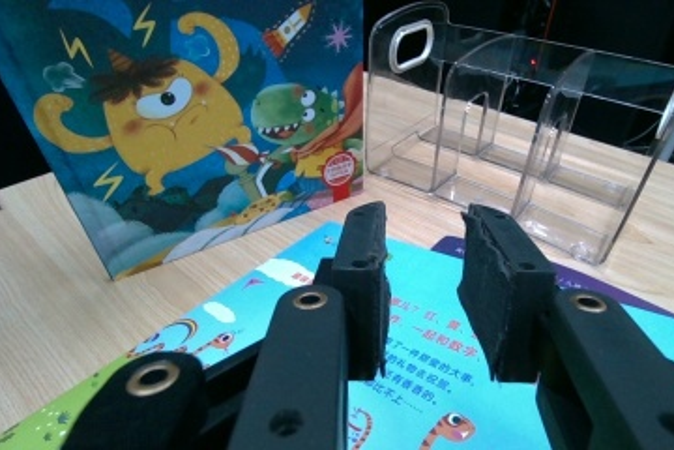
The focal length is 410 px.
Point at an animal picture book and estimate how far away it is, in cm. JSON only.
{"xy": [188, 98], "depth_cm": 27.1}
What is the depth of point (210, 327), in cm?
24.9
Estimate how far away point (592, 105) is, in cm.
173.0
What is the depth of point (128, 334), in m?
0.262
